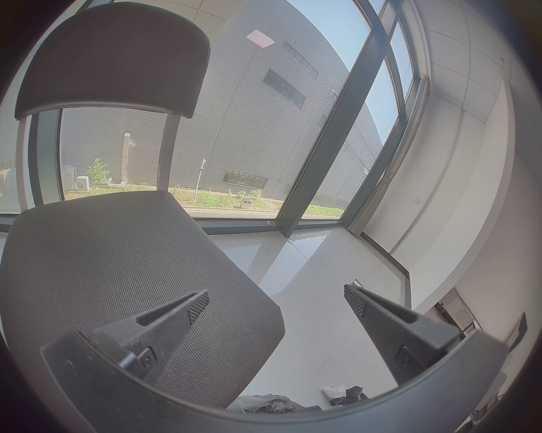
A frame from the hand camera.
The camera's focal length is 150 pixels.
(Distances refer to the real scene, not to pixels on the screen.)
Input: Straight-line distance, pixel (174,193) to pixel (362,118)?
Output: 167.3 cm
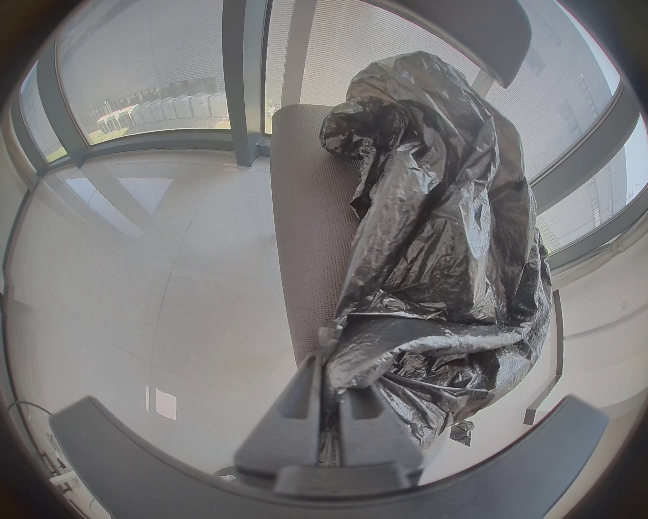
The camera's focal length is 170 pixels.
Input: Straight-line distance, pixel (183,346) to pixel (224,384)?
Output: 16.7 cm
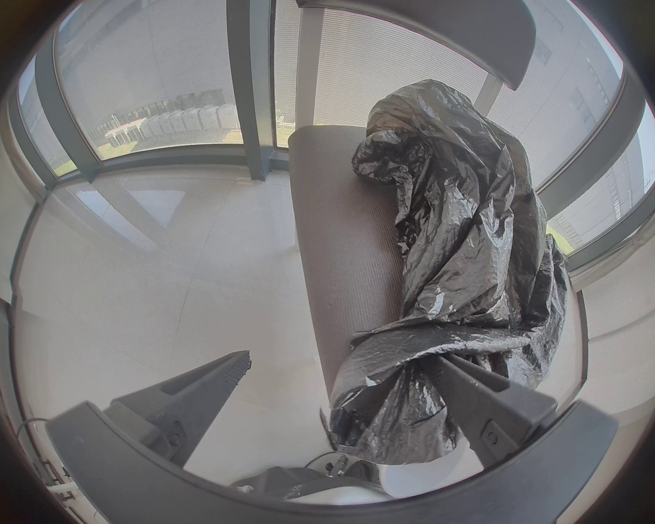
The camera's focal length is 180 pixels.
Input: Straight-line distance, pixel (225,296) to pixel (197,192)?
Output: 51.2 cm
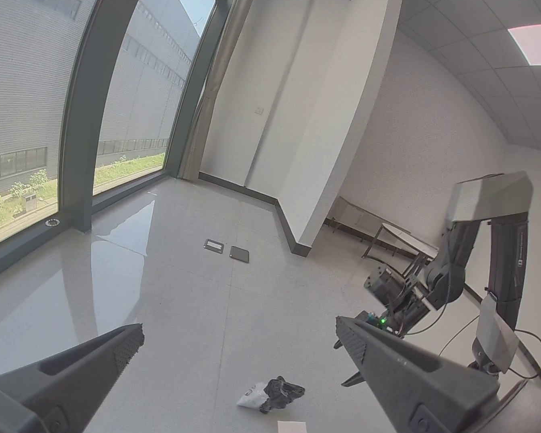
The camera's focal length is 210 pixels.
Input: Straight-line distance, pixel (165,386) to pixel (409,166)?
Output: 315.1 cm
